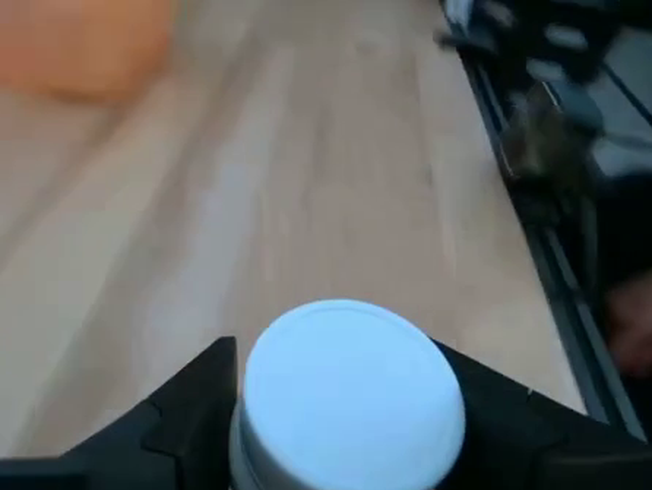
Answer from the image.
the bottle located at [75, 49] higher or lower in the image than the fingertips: higher
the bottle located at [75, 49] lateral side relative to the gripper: left
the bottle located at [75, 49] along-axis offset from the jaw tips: 17.6 centimeters
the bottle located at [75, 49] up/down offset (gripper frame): 8.0 centimeters up
